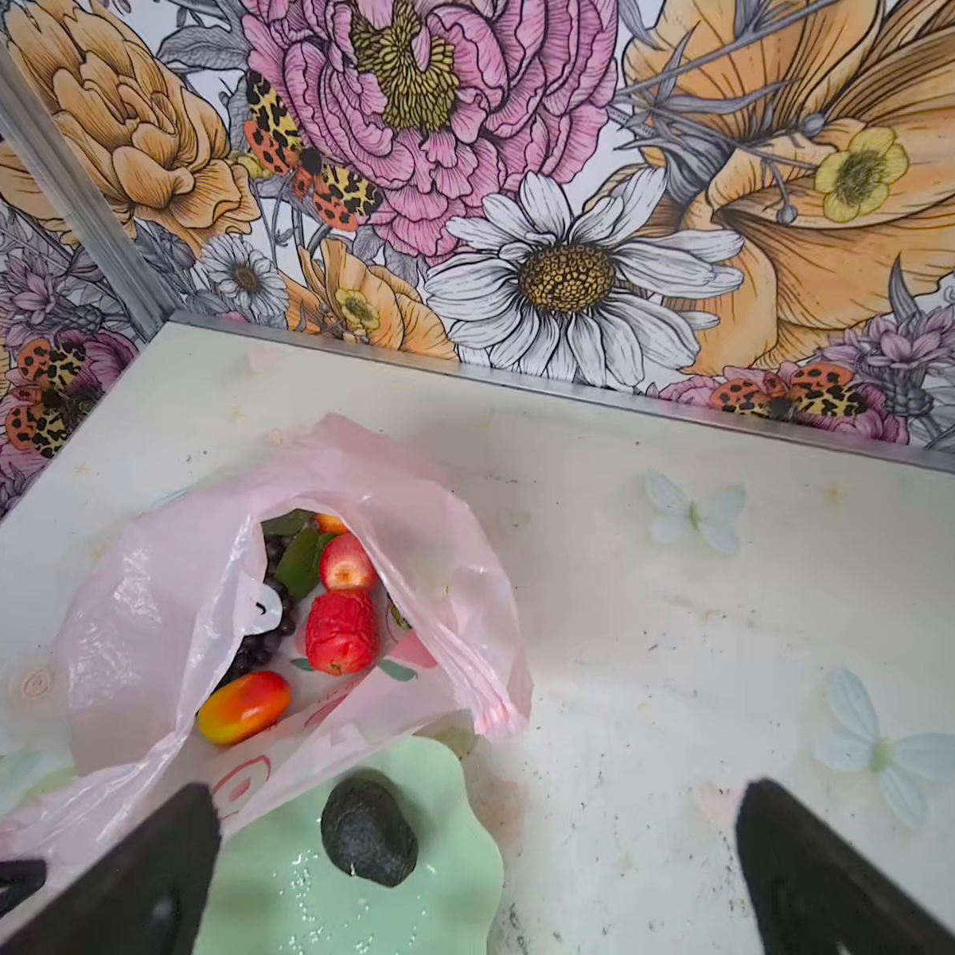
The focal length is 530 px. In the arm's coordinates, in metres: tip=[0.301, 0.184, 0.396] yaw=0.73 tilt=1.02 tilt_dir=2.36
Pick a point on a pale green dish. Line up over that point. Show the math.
Pale green dish: pixel (282, 903)
Where the gripper would land: (519, 849)
Gap right in the image ≈ -0.186 m
Gap up in the image ≈ -0.034 m
Image right, in the arm's axes = (cos(yaw), sin(yaw)) = (cos(0.73), sin(0.73)) = (0.745, 0.667)
Image up, in the arm's axes = (-sin(yaw), cos(yaw)) = (-0.667, 0.745)
Move = gap right · image right + gap up · image up = -0.186 · (0.745, 0.667) + (-0.034) · (-0.667, 0.745) = (-0.116, -0.149) m
New position = tip + move = (0.301, 0.184) + (-0.116, -0.149) = (0.185, 0.035) m
Distance to move = √((-0.116)² + (-0.149)²) = 0.189 m
Lined up before the move (within 0.02 m)? 0.189 ≥ 0.02, so no
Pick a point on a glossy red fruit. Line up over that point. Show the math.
Glossy red fruit: pixel (346, 571)
Where the gripper would land: (519, 849)
Gap right in the image ≈ -0.150 m
Gap up in the image ≈ 0.206 m
Image right, in the arm's axes = (cos(yaw), sin(yaw)) = (cos(0.73), sin(0.73)) = (0.745, 0.667)
Image up, in the arm's axes = (-sin(yaw), cos(yaw)) = (-0.667, 0.745)
Move = gap right · image right + gap up · image up = -0.150 · (0.745, 0.667) + 0.206 · (-0.667, 0.745) = (-0.249, 0.053) m
New position = tip + move = (0.301, 0.184) + (-0.249, 0.053) = (0.052, 0.237) m
Distance to move = √((-0.249)² + 0.053²) = 0.255 m
Lined up before the move (within 0.02 m)? 0.255 ≥ 0.02, so no
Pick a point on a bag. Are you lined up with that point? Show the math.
Bag: pixel (161, 614)
Where the gripper would land: (519, 849)
Gap right in the image ≈ -0.261 m
Gap up in the image ≈ 0.142 m
Image right, in the arm's axes = (cos(yaw), sin(yaw)) = (cos(0.73), sin(0.73)) = (0.745, 0.667)
Image up, in the arm's axes = (-sin(yaw), cos(yaw)) = (-0.667, 0.745)
Move = gap right · image right + gap up · image up = -0.261 · (0.745, 0.667) + 0.142 · (-0.667, 0.745) = (-0.289, -0.068) m
New position = tip + move = (0.301, 0.184) + (-0.289, -0.068) = (0.012, 0.116) m
Distance to move = √((-0.289)² + (-0.068)²) = 0.297 m
Lined up (within 0.02 m)? 0.297 ≥ 0.02, so no
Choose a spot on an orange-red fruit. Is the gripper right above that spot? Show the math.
Orange-red fruit: pixel (246, 707)
Where the gripper would land: (519, 849)
Gap right in the image ≈ -0.228 m
Gap up in the image ≈ 0.098 m
Image right, in the arm's axes = (cos(yaw), sin(yaw)) = (cos(0.73), sin(0.73)) = (0.745, 0.667)
Image up, in the arm's axes = (-sin(yaw), cos(yaw)) = (-0.667, 0.745)
Move = gap right · image right + gap up · image up = -0.228 · (0.745, 0.667) + 0.098 · (-0.667, 0.745) = (-0.235, -0.079) m
New position = tip + move = (0.301, 0.184) + (-0.235, -0.079) = (0.066, 0.105) m
Distance to move = √((-0.235)² + (-0.079)²) = 0.248 m
Lined up (within 0.02 m)? 0.248 ≥ 0.02, so no
